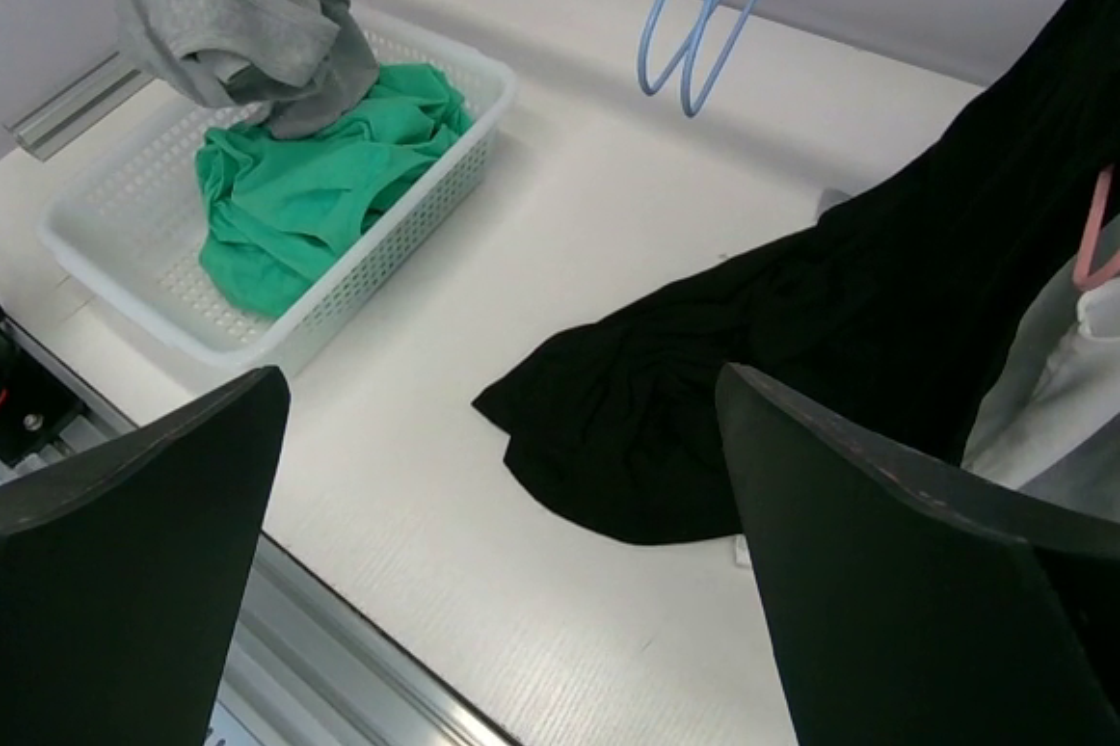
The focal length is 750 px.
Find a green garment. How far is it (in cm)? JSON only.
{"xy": [320, 178], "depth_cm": 55.3}
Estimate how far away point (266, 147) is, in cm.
60.8
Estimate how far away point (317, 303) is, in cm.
52.0
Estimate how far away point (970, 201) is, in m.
0.451
